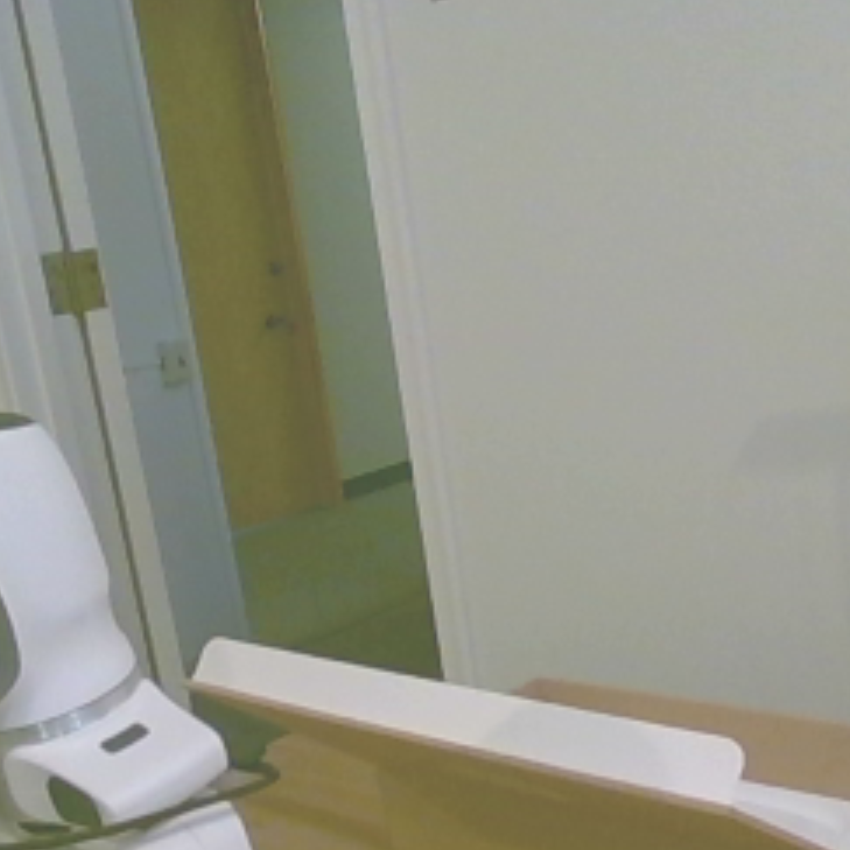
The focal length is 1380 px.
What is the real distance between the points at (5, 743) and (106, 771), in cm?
5.0
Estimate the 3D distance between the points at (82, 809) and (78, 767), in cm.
1.8
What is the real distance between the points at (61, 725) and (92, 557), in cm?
7.5
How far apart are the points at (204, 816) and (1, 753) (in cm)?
9.3
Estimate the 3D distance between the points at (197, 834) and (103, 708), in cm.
7.2
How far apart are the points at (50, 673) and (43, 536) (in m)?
0.060
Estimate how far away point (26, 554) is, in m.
0.582
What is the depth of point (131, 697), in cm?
62.9
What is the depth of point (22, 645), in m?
0.577
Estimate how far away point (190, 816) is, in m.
0.603
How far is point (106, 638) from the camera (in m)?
0.622
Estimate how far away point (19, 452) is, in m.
0.583
